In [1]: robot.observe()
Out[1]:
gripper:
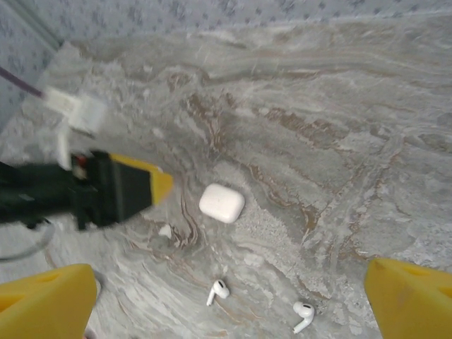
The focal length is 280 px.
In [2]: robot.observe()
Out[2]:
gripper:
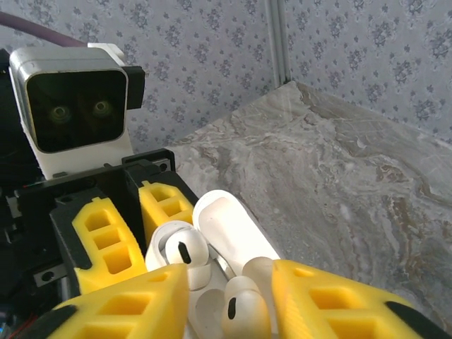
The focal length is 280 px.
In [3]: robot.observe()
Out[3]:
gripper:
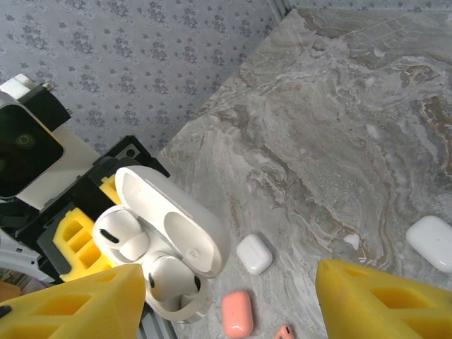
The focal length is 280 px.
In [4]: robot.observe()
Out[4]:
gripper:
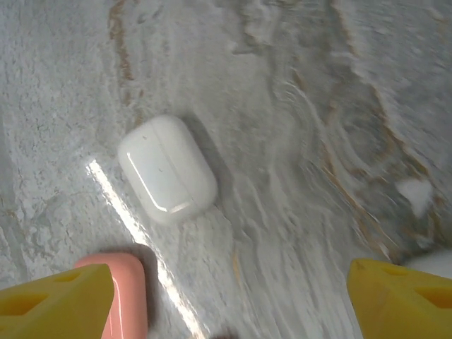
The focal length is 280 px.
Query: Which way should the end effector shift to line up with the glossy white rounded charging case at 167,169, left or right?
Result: left
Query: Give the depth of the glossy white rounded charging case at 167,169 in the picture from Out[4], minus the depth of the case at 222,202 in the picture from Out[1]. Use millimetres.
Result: -213 mm
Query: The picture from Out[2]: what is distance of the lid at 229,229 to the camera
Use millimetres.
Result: 106 mm
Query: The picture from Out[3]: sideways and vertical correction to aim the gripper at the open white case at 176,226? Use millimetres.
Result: 20 mm left, 9 mm up
